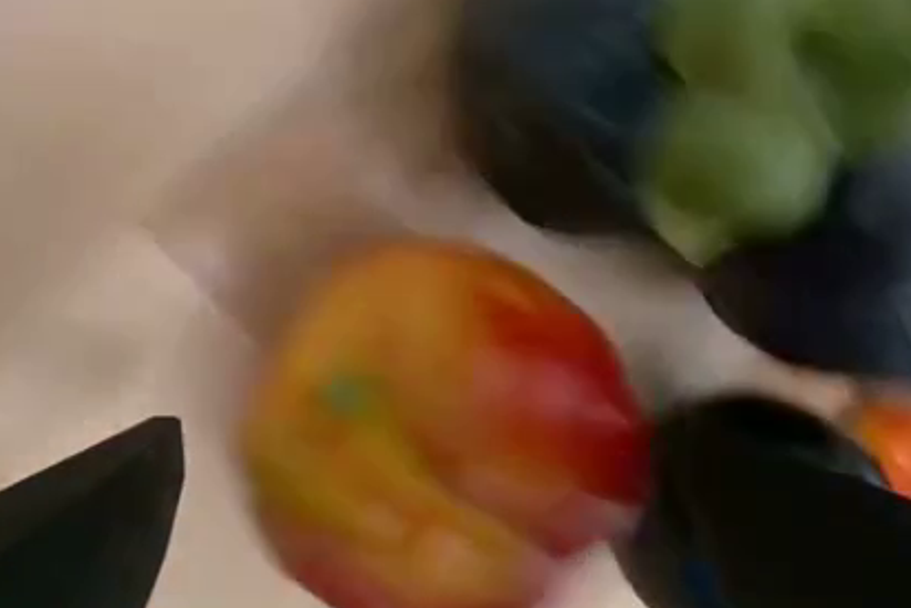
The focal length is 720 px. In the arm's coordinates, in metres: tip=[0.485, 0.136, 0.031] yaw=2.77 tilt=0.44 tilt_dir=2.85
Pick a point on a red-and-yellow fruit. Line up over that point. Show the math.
Red-and-yellow fruit: at (432, 445)
Where the gripper would land: (438, 450)
Error right in the image ~ -0.005 m
Error up in the image ~ 0.005 m
Image right, in the arm's axes = (cos(yaw), sin(yaw)) = (cos(2.77), sin(2.77)) = (-0.932, 0.363)
Image up, in the arm's axes = (-sin(yaw), cos(yaw)) = (-0.363, -0.932)
Move = error right * image right + error up * image up = -0.005 * (-0.932, 0.363) + 0.005 * (-0.363, -0.932) = (0.003, -0.006) m
Goal = tip + move = (0.485, 0.136) + (0.003, -0.006) = (0.488, 0.130) m
Length of the move = sqrt(0.003**2 + (-0.006)**2) = 0.007 m
Lined up already (within 0.02 m)? 0.007 < 0.02, so yes
